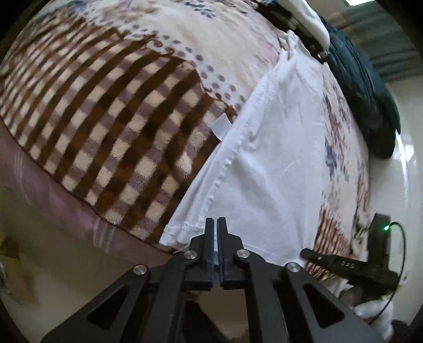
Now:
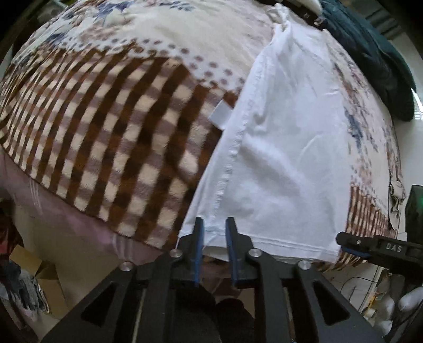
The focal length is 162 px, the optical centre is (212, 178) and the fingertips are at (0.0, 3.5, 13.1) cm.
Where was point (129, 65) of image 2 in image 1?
[146, 57]
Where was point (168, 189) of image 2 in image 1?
[161, 184]
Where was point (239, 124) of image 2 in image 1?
[237, 139]
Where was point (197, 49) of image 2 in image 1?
[210, 58]
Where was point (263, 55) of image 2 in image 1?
[266, 79]
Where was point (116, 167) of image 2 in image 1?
[115, 153]
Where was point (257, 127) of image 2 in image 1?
[249, 143]
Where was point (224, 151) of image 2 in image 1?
[221, 159]
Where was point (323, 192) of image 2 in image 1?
[295, 210]
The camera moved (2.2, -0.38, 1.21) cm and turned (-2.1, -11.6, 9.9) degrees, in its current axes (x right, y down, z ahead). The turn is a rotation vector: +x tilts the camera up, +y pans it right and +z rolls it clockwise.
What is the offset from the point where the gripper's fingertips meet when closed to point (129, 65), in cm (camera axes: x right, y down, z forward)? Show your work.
In image 1: (146, 57)
Lens distortion: large, but it mostly cancels out here
With the camera's turn undone = (146, 57) rotated by (2.1, 11.6, -9.9) degrees = (162, 67)
Parallax in x = 162 − 129 = 33 px
Pixels from centre = 162 − 212 = -50 px
Depth = (focal length × move right − pixels from centre × move ahead) ÷ parallax = (162 × 2.2 − (-50) × 1.21) ÷ 33 = (356.4 − (-60.5)) ÷ 33 = 416.9 ÷ 33 = 12.6 cm
Right of the camera ≈ -8.9 cm
Down from the camera ≈ -12.1 cm
From the fingertips = (right, down, depth) − fingertips = (-8.9, -12.1, 12.6) − (0.0, 3.5, 13.1) = (-8.9, -15.6, -0.5) cm
Between the fingers? no
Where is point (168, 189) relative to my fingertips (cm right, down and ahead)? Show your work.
In image 1: (161, 184)
Lens distortion: small
With the camera's turn undone = (161, 184) rotated by (2.1, 11.6, -9.9) degrees = (196, 184)
Parallax in x = 196 − 168 = 28 px
Pixels from centre = 196 − 212 = -16 px
Depth = (focal length × move right − pixels from centre × move ahead) ÷ parallax = (162 × 2.2 − (-16) × 1.21) ÷ 28 = (356.4 − (-19.36)) ÷ 28 = 375.76 ÷ 28 = 13.4 cm
Right of the camera = (x − centre x) × depth ÷ focal length = (168 − 212) × 13.4 ÷ 162 = -3.6 cm
Down from the camera = (y − centre y) × depth ÷ focal length = (189 − 178) × 13.4 ÷ 162 = 0.9 cm
From the fingertips = (right, down, depth) − fingertips = (-3.6, 0.9, 13.4) − (0.0, 3.5, 13.1) = (-3.6, -2.6, 0.3) cm
Between the fingers? no
